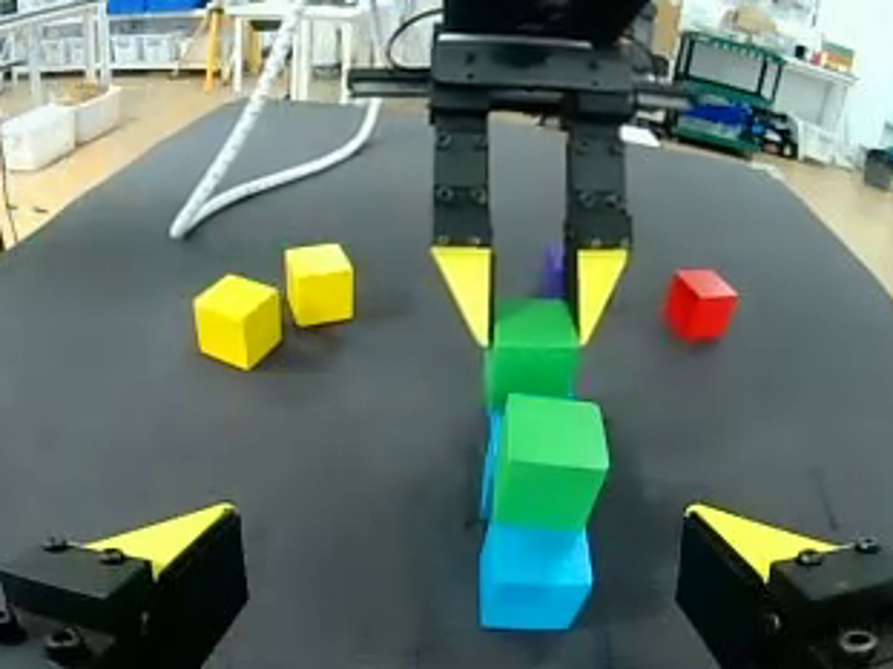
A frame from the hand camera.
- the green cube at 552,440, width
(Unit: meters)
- 0.031 m.
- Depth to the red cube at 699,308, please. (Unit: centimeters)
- 33.2 cm.
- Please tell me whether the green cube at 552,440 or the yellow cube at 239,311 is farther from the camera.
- The yellow cube.
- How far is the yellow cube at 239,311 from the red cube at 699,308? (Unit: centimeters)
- 24.4 cm.
